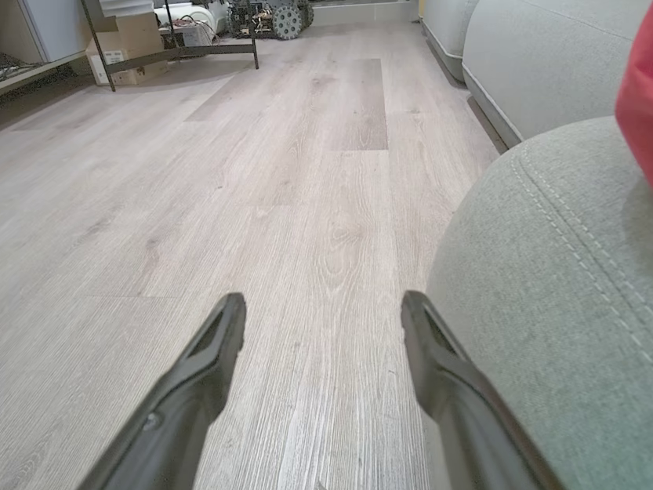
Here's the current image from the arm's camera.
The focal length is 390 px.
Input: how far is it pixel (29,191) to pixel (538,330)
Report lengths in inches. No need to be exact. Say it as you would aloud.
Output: Fifty-one inches.
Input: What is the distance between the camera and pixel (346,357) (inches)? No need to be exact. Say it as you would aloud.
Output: Twenty-two inches.
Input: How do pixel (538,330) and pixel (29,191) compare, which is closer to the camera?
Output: Pixel (538,330).
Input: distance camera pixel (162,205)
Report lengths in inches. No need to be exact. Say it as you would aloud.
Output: Thirty-seven inches.
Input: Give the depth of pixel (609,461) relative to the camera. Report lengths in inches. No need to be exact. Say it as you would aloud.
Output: Five inches.
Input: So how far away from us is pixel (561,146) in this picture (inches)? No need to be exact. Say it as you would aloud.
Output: Ten inches.
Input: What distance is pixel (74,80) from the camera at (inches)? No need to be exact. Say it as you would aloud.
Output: Eighty-eight inches.
